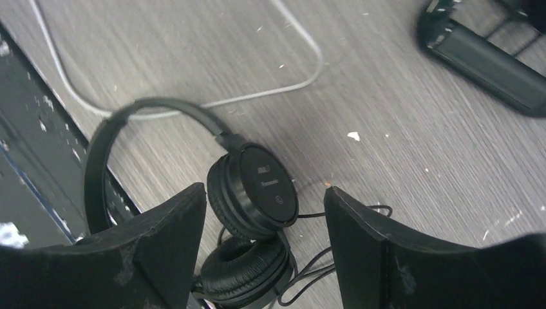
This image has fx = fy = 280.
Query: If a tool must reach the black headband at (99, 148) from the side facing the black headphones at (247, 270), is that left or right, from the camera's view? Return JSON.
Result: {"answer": "right"}
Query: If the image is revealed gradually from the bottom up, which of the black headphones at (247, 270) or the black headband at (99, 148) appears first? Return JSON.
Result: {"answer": "the black headphones"}
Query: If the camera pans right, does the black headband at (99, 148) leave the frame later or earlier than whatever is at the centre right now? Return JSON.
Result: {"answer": "earlier"}
